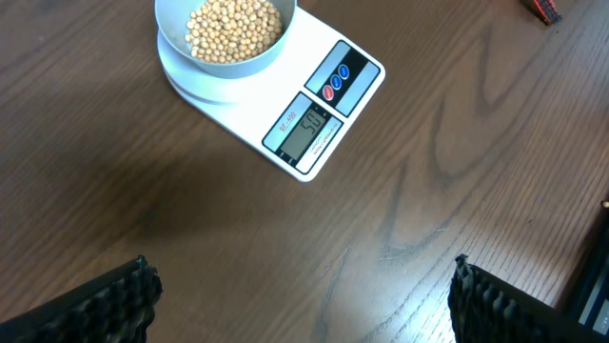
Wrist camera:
Verify: TCP axis passes within 50 millimetres of the display at x=305, y=131. Return a boolean.
Answer: True
Need to know: does aligning with the scale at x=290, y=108 require a leftward move of the jaws? Return a boolean.
Answer: True
